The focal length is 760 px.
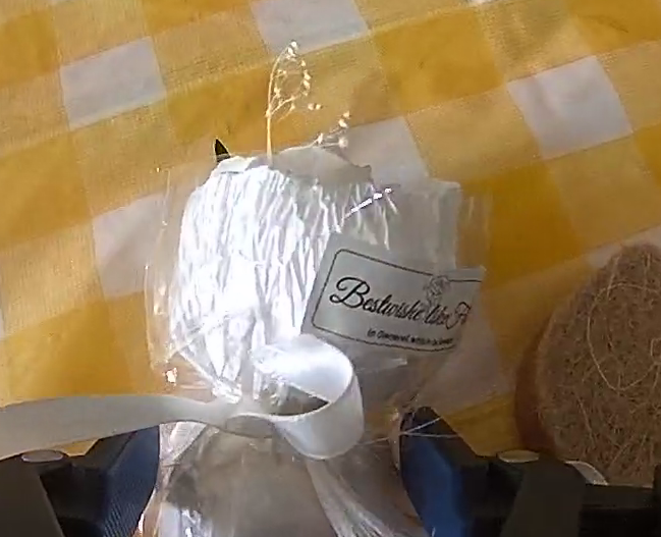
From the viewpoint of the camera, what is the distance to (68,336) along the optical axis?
188 mm

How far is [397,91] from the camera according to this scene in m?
0.207

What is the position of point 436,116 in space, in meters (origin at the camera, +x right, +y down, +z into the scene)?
(0.029, -0.041, 0.204)

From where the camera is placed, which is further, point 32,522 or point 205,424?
point 205,424

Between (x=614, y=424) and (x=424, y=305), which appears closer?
(x=424, y=305)

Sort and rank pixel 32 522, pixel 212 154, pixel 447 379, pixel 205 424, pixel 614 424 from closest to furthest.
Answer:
pixel 32 522, pixel 205 424, pixel 614 424, pixel 447 379, pixel 212 154

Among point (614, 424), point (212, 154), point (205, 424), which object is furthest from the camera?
point (212, 154)

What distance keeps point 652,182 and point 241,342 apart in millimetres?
127

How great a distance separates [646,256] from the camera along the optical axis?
0.527ft

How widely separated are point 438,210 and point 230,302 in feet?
0.128

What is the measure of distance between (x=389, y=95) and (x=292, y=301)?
0.326 feet

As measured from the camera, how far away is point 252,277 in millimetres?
130

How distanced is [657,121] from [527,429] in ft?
0.322

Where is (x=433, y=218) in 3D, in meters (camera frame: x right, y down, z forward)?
(0.017, -0.008, 0.129)

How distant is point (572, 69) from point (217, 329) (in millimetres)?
134

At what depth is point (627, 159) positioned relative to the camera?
197 mm

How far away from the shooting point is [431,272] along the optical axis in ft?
0.418

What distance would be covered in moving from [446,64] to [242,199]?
10.1 cm

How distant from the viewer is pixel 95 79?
213 mm

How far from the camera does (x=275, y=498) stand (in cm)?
12.4

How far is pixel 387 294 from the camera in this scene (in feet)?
0.412

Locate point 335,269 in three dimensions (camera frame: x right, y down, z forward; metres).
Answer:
(0.001, 0.000, 0.123)

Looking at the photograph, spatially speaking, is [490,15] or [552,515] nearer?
[552,515]
